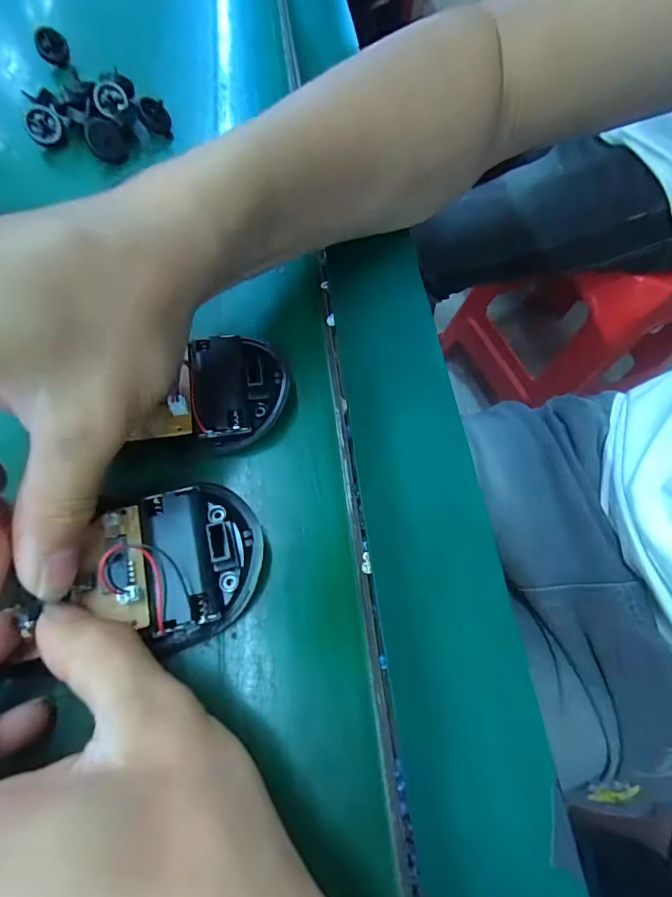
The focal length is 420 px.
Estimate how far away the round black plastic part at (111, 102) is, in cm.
26.2
